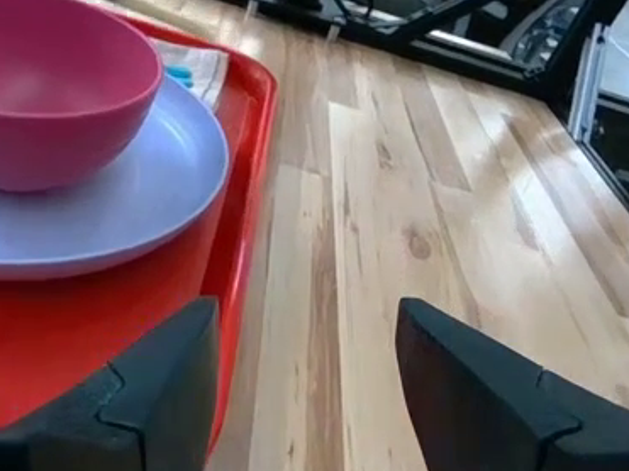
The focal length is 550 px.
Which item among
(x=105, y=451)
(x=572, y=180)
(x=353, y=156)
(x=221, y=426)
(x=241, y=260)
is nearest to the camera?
(x=105, y=451)

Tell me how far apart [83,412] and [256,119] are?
40.1 cm

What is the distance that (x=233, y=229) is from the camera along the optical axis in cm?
33.1

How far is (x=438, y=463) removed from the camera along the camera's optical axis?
89 millimetres

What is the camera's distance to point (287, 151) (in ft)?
1.48

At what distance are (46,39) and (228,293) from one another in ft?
0.67

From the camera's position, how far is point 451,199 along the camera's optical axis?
47.9 cm

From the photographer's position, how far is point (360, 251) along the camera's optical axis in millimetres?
381

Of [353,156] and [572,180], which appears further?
[572,180]

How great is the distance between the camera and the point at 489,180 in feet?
1.75

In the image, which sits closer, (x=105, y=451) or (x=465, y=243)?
(x=105, y=451)

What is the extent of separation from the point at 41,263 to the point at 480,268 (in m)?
0.30

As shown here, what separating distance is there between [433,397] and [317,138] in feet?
1.36

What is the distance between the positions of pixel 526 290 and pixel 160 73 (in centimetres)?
29.3

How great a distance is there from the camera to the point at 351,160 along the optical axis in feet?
1.56

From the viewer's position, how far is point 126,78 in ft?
1.06

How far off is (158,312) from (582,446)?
0.24 metres

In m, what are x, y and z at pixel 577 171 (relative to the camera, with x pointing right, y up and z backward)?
(0.282, 0.069, -0.615)

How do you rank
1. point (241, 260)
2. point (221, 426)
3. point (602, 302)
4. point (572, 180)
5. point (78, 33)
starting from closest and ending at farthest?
point (221, 426)
point (241, 260)
point (78, 33)
point (602, 302)
point (572, 180)

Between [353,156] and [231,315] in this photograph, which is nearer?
[231,315]

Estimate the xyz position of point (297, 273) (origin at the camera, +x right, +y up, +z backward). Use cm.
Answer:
(-1.1, -2.3, -34.0)

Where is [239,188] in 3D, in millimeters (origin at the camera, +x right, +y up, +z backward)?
(-50, 31, -365)

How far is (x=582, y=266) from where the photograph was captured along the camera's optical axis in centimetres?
46.3
